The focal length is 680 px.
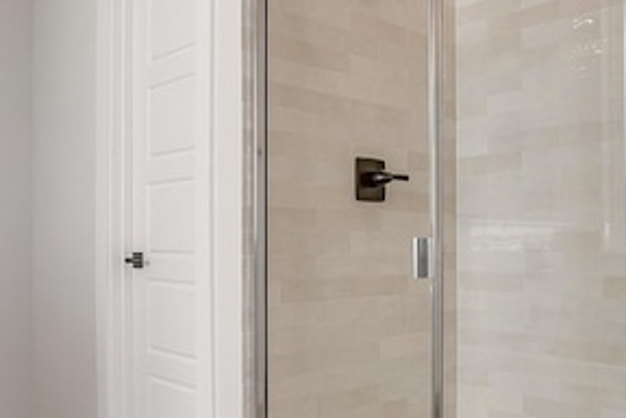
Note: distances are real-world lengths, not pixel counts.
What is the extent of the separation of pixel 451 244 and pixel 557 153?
19.4 inches

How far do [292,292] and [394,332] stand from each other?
1.14 feet

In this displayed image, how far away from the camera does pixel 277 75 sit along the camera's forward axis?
6.89ft

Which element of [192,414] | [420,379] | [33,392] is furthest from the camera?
[33,392]

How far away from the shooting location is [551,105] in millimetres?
2357

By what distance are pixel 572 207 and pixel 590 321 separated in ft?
1.28

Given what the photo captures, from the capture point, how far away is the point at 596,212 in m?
2.26

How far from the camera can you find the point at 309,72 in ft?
7.03

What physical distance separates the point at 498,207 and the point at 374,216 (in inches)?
22.4

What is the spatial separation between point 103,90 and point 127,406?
49.2 inches

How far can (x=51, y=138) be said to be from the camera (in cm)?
315

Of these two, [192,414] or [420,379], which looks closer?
[420,379]

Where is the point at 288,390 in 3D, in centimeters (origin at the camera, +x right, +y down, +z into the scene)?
(-8, 56, 207)

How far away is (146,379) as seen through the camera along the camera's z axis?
266 centimetres

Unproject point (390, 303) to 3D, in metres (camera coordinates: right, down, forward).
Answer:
(0.25, 0.30, 2.15)

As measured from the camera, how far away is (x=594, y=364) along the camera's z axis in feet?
7.44

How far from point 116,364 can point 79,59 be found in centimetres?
129

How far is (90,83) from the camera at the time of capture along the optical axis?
2865 millimetres

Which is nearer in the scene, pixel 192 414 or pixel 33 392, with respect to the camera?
pixel 192 414

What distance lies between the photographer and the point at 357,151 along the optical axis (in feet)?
7.21

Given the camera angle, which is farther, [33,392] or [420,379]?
[33,392]

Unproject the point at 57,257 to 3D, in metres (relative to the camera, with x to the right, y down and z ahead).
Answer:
(-1.14, 0.23, 3.07)

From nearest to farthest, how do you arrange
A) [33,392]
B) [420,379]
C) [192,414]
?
[420,379] < [192,414] < [33,392]
